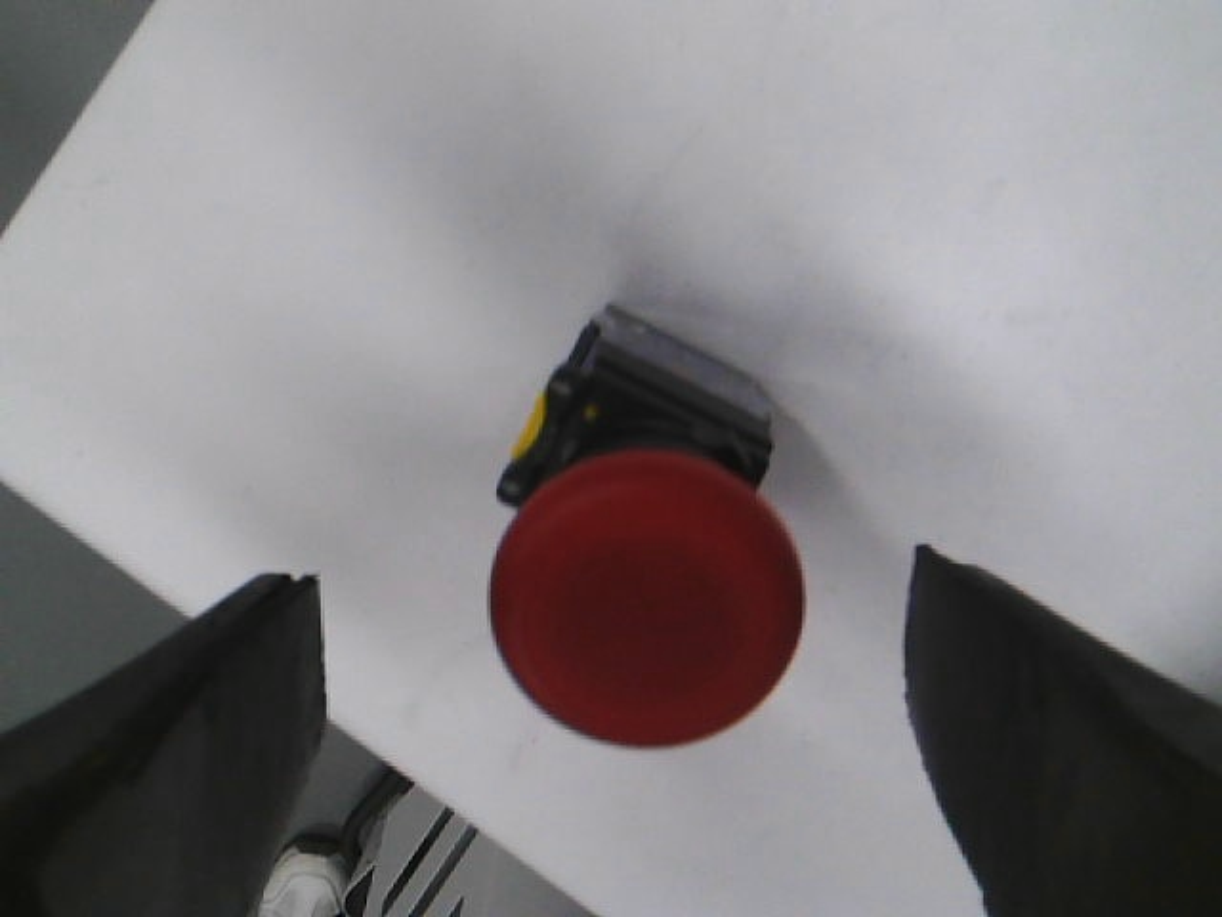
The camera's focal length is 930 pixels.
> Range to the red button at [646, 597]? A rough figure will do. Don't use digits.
four inches
